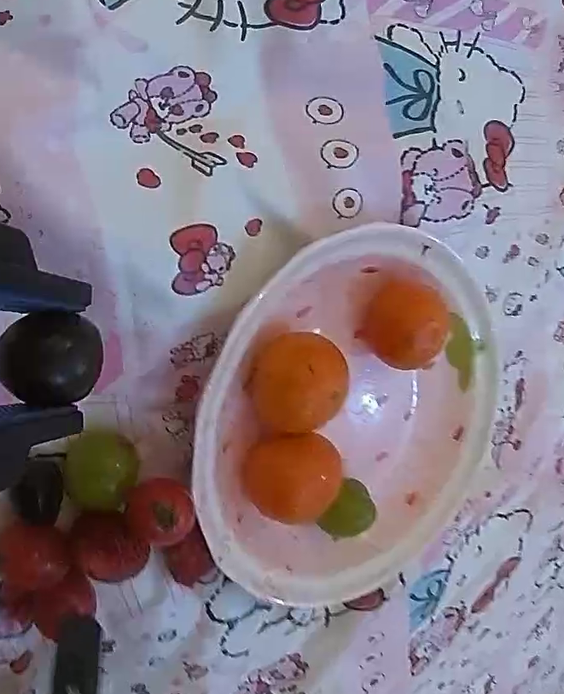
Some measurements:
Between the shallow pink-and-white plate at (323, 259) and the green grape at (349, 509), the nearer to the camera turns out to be the shallow pink-and-white plate.
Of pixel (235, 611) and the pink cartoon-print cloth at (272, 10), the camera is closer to the pink cartoon-print cloth at (272, 10).
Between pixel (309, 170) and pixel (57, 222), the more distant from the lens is pixel (309, 170).
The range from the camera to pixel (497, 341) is 29 centimeters.
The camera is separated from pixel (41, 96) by 15 centimeters.
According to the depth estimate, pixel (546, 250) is 34 centimeters from the camera.
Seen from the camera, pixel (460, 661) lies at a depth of 38 centimeters.
